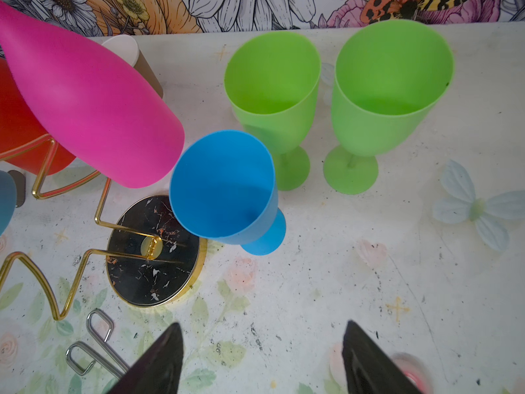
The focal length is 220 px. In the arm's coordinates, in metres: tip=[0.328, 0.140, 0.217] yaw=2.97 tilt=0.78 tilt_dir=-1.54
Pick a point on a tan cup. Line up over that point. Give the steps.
Tan cup: pixel (121, 44)
Where the gripper would land: (292, 297)
Offset right in the image ≈ -0.247 m
Offset up in the image ≈ 0.358 m
Image right, in the arm's axes = (cos(yaw), sin(yaw)) = (cos(2.97), sin(2.97)) = (-0.985, 0.171)
Image up, in the arm's axes = (-sin(yaw), cos(yaw)) = (-0.171, -0.985)
Move = offset right × image right + offset up × image up = -0.247 × (-0.985, 0.171) + 0.358 × (-0.171, -0.985) = (0.182, -0.395) m
Goal = tip + move = (0.328, 0.140) + (0.182, -0.395) = (0.510, -0.255) m
Distance to move = √(0.182² + (-0.395)²) = 0.435 m
Already lined up (within 0.02 m)? 0.435 ≥ 0.02, so no
